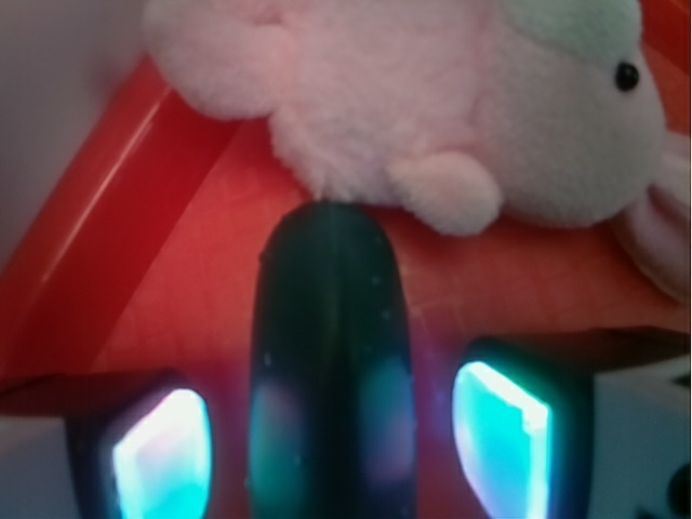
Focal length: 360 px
A straight line from the pink plush at (433, 97) to the plastic pickle at (330, 368) would be 39 mm long.
A straight line from the point at (213, 260) to the point at (444, 373) would be 52 mm long.
A straight line from the point at (202, 274) to the point at (456, 449) would be 61 mm long.
A straight line from the point at (211, 440) to the point at (626, 114) would be 85 mm long.
From the lens, the plastic pickle at (330, 368) is about 46 mm away.
The z-distance from the camera to the point at (211, 440) is 68 mm.
The distance from the camera to the point at (456, 449) is 64 mm.
The distance from the camera to the pink plush at (433, 97) is 47 mm.
